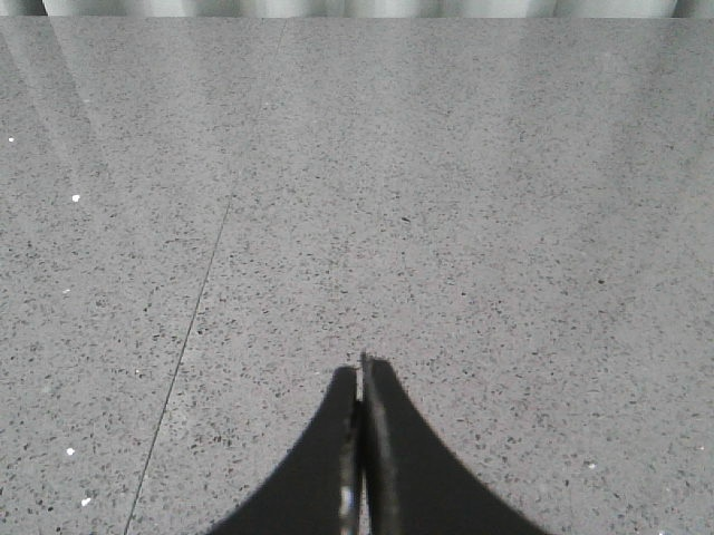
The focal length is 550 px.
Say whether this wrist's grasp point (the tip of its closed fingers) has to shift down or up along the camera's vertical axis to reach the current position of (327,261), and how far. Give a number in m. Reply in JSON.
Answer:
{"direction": "up", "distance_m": 0.028}

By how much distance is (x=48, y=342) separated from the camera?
0.299 m

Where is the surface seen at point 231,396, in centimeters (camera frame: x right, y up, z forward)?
(-6.1, -7.0, 27.4)

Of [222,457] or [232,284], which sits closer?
[222,457]

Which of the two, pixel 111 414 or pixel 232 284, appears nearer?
pixel 111 414

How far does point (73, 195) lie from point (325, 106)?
0.715ft

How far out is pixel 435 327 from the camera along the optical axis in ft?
1.001

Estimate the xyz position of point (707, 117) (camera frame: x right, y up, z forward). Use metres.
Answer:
(0.301, 0.116, 0.470)

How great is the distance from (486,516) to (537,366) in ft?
0.783

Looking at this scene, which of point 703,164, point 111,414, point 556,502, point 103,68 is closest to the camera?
point 556,502

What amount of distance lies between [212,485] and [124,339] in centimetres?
10.1

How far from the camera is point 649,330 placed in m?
0.303

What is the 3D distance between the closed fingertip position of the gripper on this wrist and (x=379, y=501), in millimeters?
39

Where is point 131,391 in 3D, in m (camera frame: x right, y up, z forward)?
(-0.111, -0.069, 0.276)

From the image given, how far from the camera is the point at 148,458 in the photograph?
0.826ft

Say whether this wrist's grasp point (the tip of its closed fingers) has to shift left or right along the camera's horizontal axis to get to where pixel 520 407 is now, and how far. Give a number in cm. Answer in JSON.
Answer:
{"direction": "right", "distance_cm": 7.8}

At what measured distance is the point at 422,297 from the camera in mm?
321

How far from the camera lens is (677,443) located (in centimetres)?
25.6

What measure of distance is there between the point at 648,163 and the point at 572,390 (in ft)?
0.757

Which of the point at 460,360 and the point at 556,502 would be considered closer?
the point at 556,502

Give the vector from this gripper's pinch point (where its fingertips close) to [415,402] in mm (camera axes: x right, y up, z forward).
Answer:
(28, -41, 154)

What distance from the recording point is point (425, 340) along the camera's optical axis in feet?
0.978

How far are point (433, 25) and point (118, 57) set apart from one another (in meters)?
0.338

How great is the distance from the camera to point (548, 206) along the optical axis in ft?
1.255

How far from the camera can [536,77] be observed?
20.74 inches

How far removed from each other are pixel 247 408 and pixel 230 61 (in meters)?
0.399

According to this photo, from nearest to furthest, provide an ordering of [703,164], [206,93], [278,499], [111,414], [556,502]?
[278,499] < [556,502] < [111,414] < [703,164] < [206,93]
